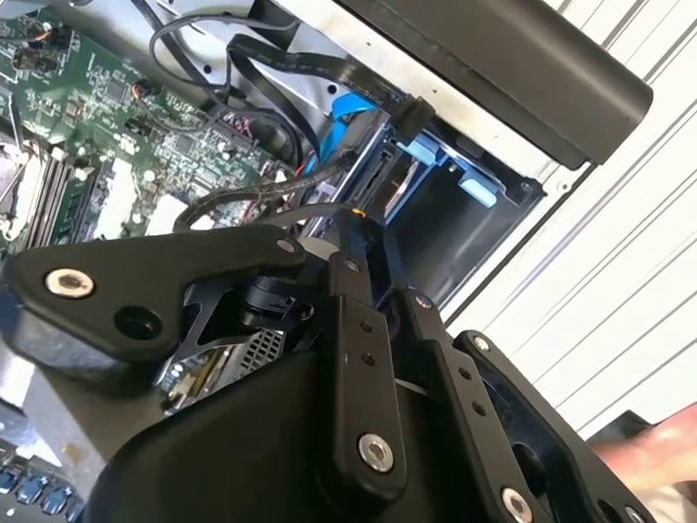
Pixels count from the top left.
<question>Is the point at [16, 372] farther from the camera than the point at [378, 131], or is it the other way around?</question>
<answer>the point at [378, 131]</answer>
<question>I'm trying to figure out if the point at [598, 194] or the point at [364, 439] is closer to the camera. Which?</question>
<answer>the point at [364, 439]</answer>
<question>If I'm looking through this camera, how far away is the point at [541, 248] (cm)?</question>
<answer>approx. 35.1 centimeters</answer>
<question>Depth of the point at [342, 74] from the viewer (cm)?</question>
<answer>approx. 13.4 centimeters</answer>
<question>Estimate depth: the point at [193, 63]. Answer in cm.</question>
<answer>approx. 30.8 centimeters</answer>
